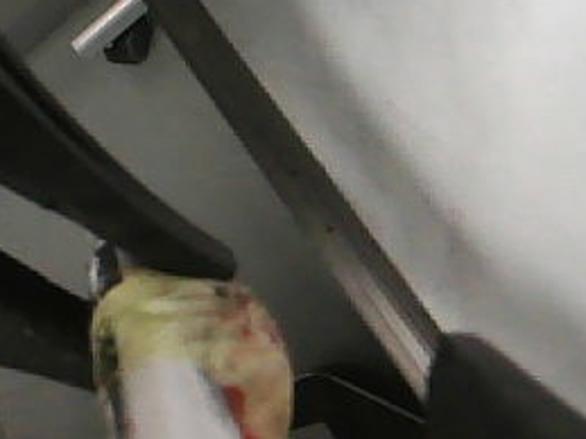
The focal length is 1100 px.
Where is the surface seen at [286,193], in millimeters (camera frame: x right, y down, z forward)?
(-2, -7, 303)

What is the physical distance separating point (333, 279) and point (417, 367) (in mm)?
34

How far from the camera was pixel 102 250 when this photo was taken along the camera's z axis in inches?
7.41

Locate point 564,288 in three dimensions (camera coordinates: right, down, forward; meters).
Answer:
(0.053, 0.013, 0.229)

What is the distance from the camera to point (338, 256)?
291mm

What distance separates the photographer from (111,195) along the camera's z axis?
16.5 cm

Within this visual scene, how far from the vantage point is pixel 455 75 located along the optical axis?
0.23m

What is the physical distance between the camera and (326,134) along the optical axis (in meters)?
0.29

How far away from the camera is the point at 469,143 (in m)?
0.24

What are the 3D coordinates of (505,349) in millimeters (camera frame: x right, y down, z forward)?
(45, 28, 252)

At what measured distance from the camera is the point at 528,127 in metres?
0.22

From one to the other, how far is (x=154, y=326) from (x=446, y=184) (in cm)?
10.8

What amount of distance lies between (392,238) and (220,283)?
10.9 cm

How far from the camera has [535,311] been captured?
23.9 centimetres

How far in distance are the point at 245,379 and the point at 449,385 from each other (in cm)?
5.3

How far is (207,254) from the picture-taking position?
0.17 m

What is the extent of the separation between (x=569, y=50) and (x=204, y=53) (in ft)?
0.46
